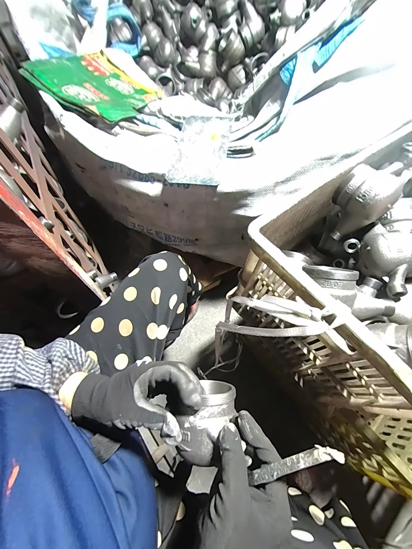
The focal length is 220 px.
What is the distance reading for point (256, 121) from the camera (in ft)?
1.97

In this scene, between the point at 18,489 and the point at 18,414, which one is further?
the point at 18,414

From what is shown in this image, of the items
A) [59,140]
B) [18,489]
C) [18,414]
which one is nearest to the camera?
[18,489]

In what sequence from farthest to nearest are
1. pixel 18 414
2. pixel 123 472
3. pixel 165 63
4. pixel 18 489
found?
pixel 165 63, pixel 123 472, pixel 18 414, pixel 18 489

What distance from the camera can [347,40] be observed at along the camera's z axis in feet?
1.49

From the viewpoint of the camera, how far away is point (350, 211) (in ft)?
1.33

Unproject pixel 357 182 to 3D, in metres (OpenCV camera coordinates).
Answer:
(0.259, -0.157, 0.383)

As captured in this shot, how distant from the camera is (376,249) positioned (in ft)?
1.21

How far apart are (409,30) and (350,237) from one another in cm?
43.4

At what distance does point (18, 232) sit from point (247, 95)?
2.022 feet

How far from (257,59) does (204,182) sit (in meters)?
0.70

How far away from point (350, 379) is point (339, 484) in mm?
583

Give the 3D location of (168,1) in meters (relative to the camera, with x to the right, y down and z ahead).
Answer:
(-0.132, -0.971, 0.800)

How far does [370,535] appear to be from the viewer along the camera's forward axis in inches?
23.37

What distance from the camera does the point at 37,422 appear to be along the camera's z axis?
211 mm

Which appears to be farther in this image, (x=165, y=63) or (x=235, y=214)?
(x=165, y=63)

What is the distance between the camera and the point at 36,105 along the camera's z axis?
62.0 centimetres

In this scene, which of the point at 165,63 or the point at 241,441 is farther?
the point at 165,63

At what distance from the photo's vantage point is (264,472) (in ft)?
0.72

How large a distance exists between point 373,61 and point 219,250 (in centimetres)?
53.7

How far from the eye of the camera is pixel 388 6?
0.43m

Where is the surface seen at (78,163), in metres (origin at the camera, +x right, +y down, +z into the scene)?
(-0.333, -0.290, 0.584)

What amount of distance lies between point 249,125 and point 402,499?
1.14m
